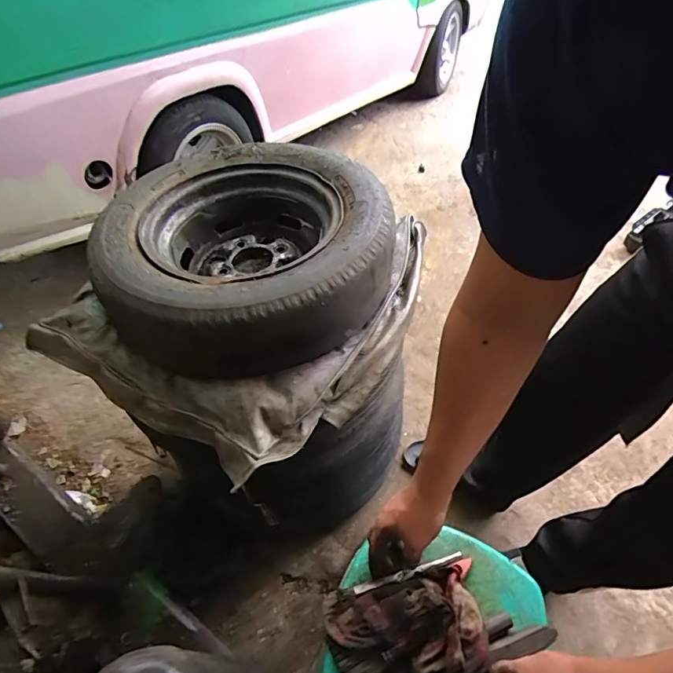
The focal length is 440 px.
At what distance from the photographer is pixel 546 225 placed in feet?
1.00

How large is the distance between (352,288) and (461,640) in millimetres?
432

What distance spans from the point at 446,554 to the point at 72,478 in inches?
39.19

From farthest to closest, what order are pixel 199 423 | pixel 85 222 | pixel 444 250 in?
1. pixel 444 250
2. pixel 85 222
3. pixel 199 423

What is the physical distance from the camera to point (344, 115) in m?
2.19

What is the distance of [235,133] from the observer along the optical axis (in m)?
1.60

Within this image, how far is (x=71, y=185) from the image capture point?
1.23 metres

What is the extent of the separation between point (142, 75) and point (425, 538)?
144.9cm

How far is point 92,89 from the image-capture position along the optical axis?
1.19 m

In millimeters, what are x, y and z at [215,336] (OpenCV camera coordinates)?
(-160, 0, 584)

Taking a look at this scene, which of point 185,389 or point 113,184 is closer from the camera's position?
point 185,389

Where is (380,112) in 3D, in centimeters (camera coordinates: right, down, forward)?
(23.7, -120.6, 238.1)

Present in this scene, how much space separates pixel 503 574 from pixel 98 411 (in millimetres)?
1126

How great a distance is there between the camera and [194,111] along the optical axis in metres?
1.47

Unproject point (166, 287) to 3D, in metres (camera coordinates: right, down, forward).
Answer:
(-0.231, -0.067, 0.600)

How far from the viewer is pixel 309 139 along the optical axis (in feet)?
6.80

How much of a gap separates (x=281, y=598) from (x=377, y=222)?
2.667ft

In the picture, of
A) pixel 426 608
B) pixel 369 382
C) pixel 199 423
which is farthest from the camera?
pixel 369 382

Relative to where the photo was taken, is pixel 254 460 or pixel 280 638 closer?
pixel 254 460

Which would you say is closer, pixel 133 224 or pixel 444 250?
pixel 133 224

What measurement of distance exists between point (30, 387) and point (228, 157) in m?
1.00

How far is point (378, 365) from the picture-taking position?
712 millimetres

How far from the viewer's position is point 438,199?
187.3cm
